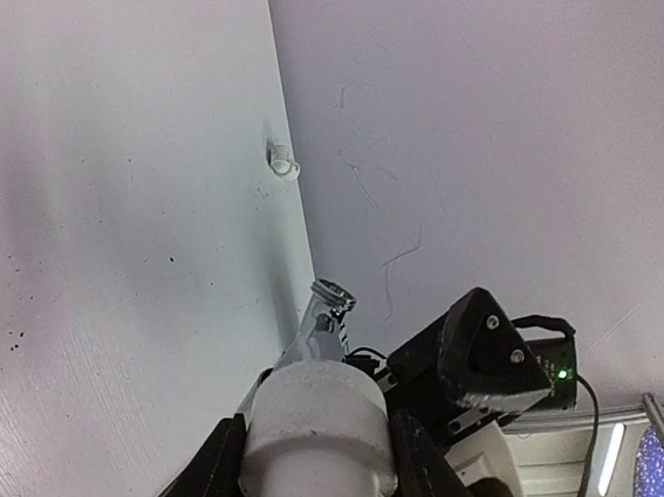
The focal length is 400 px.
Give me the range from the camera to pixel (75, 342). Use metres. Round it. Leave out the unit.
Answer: 0.31
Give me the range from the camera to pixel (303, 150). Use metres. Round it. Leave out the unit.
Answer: 0.80
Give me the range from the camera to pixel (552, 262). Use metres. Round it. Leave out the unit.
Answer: 0.70
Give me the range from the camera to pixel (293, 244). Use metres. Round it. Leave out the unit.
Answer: 0.75
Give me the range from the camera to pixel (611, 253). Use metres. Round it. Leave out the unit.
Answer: 0.65
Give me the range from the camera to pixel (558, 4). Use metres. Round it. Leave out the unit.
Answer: 0.55
